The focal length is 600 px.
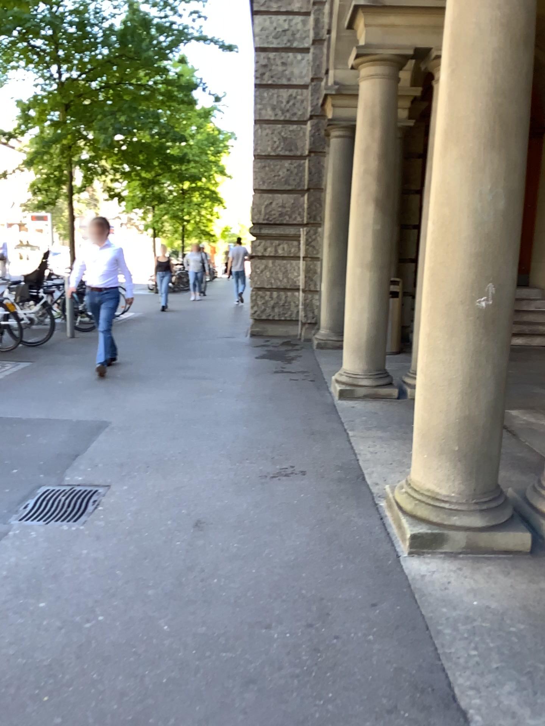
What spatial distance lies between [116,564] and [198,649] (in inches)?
29.7

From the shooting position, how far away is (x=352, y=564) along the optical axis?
2.70m

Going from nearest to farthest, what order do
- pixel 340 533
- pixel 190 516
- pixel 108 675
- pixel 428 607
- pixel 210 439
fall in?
pixel 108 675
pixel 428 607
pixel 340 533
pixel 190 516
pixel 210 439

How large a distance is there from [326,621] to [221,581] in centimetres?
52

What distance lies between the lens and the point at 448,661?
2064 mm

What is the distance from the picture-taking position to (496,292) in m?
2.66

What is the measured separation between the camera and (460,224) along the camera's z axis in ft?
8.78

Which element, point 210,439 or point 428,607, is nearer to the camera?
point 428,607

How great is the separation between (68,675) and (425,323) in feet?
6.61

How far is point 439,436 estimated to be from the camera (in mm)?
2834

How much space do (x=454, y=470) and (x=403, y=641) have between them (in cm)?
92

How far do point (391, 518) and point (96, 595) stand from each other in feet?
4.68

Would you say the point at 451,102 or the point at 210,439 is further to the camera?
the point at 210,439

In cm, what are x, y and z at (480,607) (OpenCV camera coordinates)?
(82, 98, 237)

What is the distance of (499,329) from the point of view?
2.71 m

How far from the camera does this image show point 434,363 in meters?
2.80

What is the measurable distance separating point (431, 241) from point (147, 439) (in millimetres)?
2739

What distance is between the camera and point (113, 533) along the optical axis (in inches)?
120

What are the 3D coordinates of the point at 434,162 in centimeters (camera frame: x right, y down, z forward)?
(73, -90, 269)

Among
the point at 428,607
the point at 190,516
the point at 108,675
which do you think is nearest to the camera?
the point at 108,675

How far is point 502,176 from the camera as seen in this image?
102 inches

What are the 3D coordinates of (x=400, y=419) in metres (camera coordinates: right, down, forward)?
(1.04, 0.49, 4.92)
